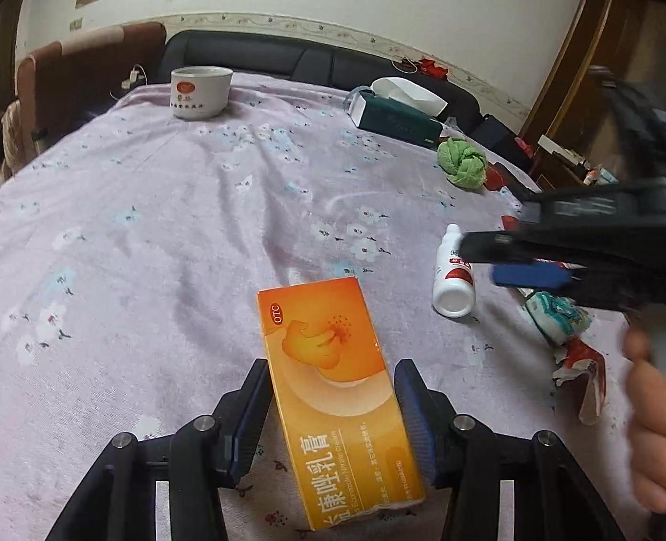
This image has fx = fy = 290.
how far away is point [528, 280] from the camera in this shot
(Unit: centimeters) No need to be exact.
16 centimeters.
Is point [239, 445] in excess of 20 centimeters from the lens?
No.
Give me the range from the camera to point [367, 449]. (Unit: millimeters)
85 millimeters.
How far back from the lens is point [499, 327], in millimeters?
200 millimeters.
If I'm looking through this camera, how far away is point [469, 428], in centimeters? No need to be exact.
7 centimeters.
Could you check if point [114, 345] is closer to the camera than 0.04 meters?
No.
